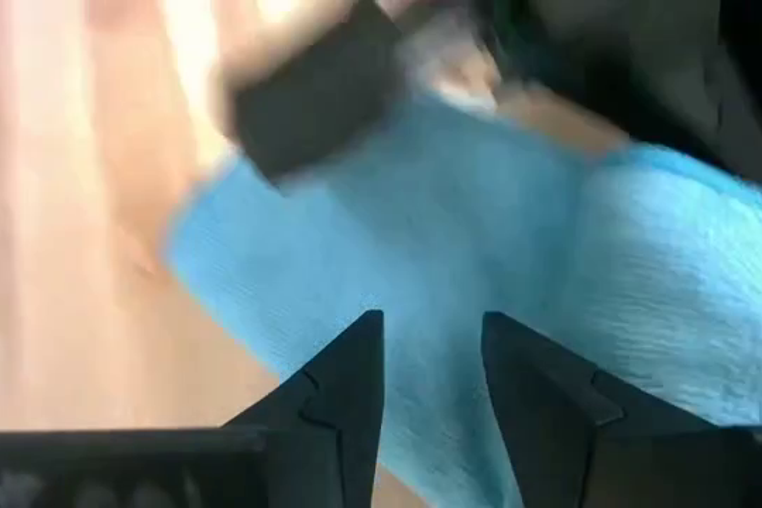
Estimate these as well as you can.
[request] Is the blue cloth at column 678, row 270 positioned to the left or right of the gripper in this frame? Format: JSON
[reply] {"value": "right"}
